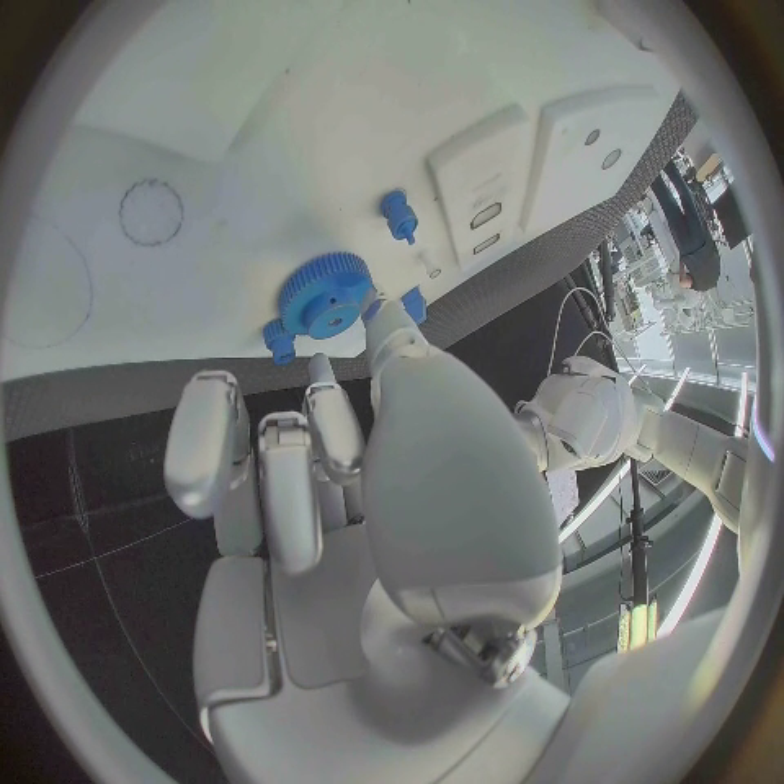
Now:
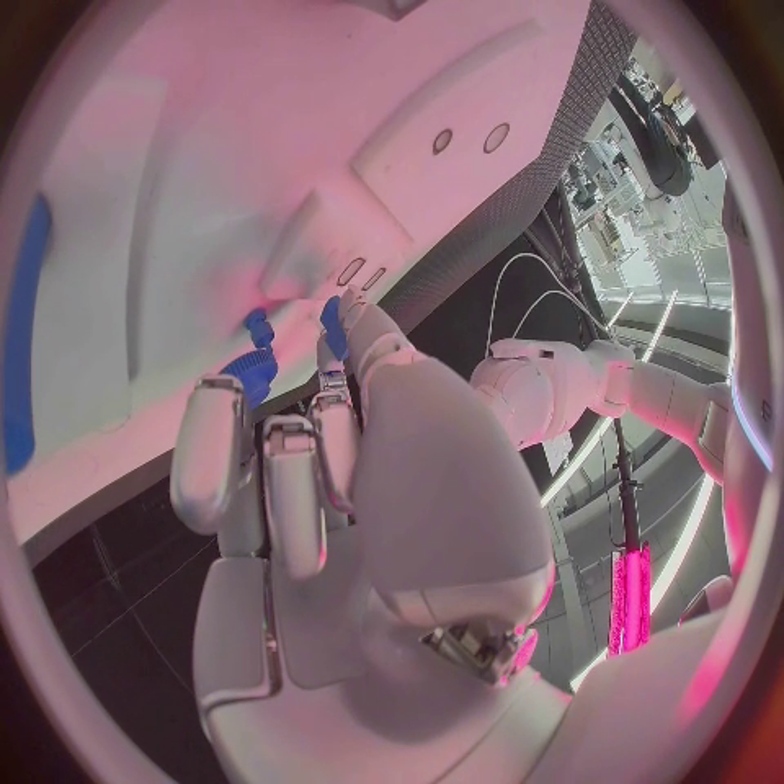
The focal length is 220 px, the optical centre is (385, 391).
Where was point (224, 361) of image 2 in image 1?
[330, 241]
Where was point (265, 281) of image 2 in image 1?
[441, 155]
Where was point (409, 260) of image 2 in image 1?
[504, 248]
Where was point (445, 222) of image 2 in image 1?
[544, 222]
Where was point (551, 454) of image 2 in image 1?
[558, 507]
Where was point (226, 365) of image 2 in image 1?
[328, 249]
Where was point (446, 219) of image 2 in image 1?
[546, 220]
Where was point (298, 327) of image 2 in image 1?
[403, 260]
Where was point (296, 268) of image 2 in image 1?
[471, 165]
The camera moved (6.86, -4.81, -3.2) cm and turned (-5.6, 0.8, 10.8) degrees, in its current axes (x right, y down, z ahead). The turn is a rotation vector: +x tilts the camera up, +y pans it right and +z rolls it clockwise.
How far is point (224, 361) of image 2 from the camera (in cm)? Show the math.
Match in image 1: (330, 241)
Lens distortion: too large to triangulate
Estimated depth: about 12.6 cm
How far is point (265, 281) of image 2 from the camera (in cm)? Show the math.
Match in image 1: (441, 155)
Lens distortion: too large to triangulate
Estimated depth: about 9.8 cm
